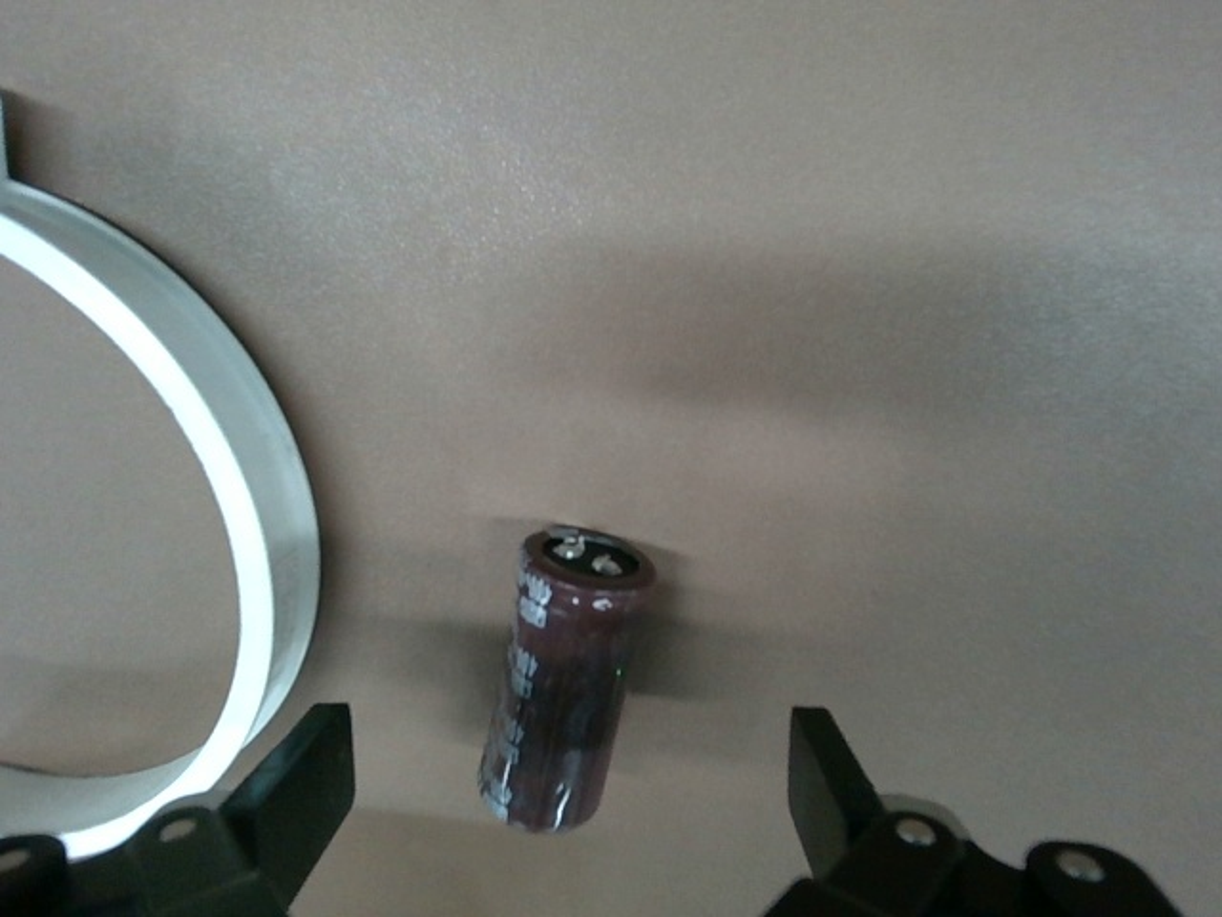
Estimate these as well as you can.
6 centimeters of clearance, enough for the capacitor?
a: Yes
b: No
a: Yes

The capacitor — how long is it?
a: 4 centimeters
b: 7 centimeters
b: 7 centimeters

